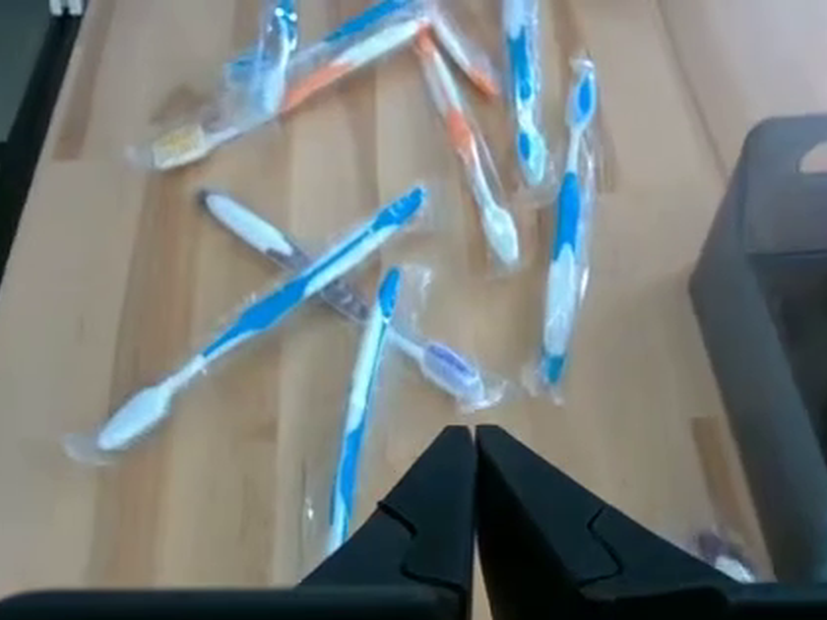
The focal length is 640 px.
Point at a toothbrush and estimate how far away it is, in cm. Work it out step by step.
Position in the image: (144, 410)
Endpoints: (97, 448), (424, 188)
Apparent span = sqrt((424 - 97)**2 + (448 - 188)**2) = 418 px
True span ~ 18.9 cm
Distance from the camera = focal length * true span / apparent span = 640 * 18.9 / 418 = 28.9 cm
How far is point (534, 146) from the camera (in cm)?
34.1
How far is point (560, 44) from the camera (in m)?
0.392
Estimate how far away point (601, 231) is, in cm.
32.4
